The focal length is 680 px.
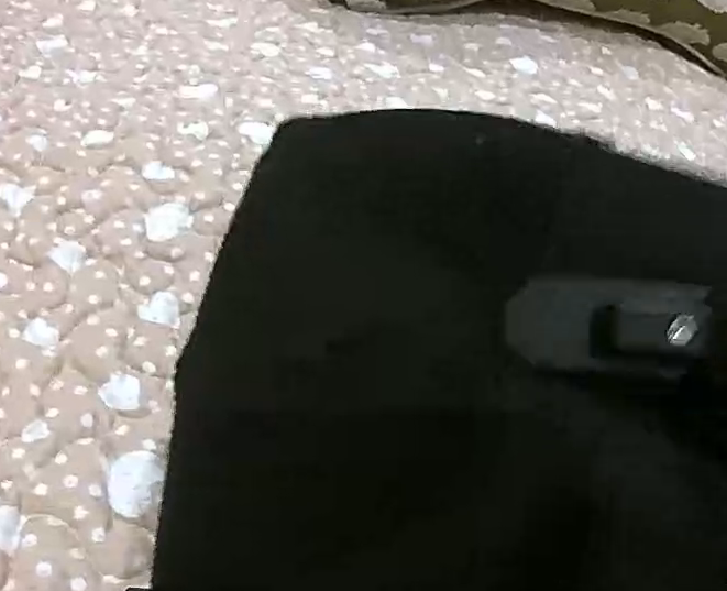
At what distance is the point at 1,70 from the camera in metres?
0.276

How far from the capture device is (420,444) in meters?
0.129

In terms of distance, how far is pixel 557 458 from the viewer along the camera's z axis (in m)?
0.132

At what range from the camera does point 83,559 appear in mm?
132

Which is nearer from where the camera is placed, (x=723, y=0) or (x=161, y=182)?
(x=161, y=182)

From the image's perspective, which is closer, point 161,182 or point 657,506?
point 657,506

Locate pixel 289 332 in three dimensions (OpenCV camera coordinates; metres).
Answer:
(-0.015, 0.008, 0.142)

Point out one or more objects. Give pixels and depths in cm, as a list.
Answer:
- black pants [415, 427]: 13.0 cm

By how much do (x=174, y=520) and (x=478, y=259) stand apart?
0.089 m

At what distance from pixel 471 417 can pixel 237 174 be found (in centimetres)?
14.6

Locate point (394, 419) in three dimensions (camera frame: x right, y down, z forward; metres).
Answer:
(0.006, 0.024, 0.130)

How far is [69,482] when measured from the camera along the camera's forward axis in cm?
14.7

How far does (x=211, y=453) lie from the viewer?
0.128 m

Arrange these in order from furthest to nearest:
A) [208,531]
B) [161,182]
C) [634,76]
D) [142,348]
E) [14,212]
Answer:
[634,76]
[161,182]
[14,212]
[142,348]
[208,531]

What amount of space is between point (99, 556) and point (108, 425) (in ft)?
0.125

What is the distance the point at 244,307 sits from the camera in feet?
0.486

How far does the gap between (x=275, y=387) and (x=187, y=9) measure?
1.038 feet

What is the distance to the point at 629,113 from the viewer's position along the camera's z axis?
36.6cm
